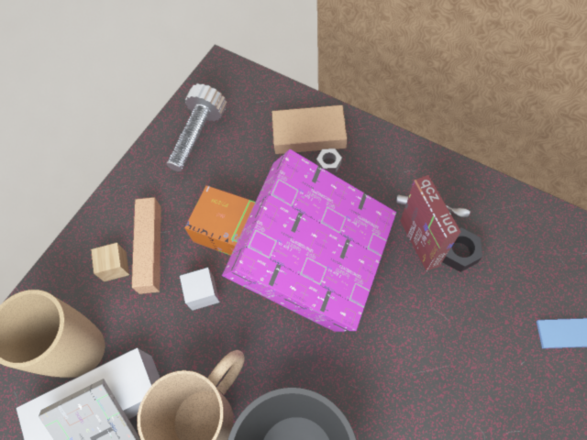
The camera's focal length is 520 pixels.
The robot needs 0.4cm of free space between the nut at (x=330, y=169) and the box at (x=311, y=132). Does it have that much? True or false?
True.

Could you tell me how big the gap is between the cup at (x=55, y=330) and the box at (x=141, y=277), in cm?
About 5.2cm.

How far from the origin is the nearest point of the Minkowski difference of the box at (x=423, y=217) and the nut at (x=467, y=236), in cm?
About 0.5cm.

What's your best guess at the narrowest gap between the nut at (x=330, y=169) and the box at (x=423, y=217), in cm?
About 9.6cm.

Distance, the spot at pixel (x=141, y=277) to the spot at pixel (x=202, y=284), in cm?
About 6.8cm.

